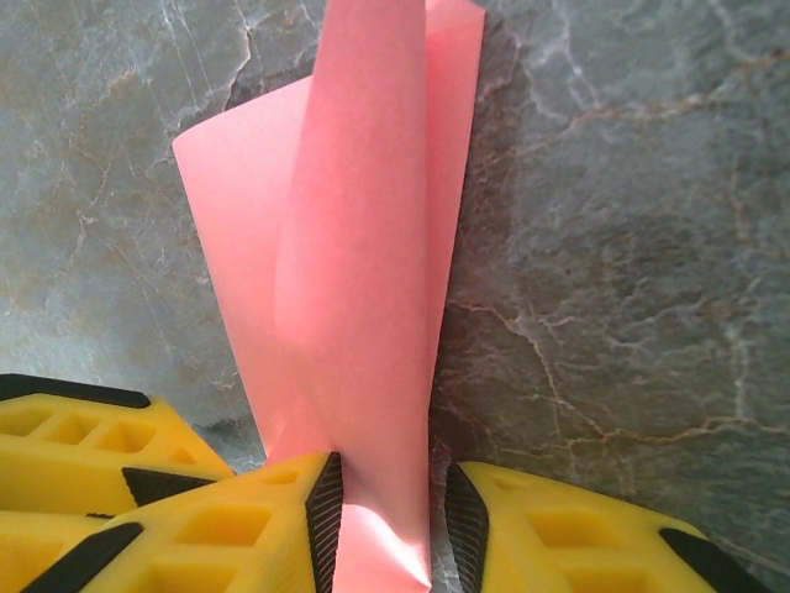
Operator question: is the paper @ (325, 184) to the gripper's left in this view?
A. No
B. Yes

B.

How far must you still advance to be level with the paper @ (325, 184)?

14 mm.

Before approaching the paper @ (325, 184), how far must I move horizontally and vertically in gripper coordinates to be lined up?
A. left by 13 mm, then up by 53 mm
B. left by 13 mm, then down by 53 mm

A.

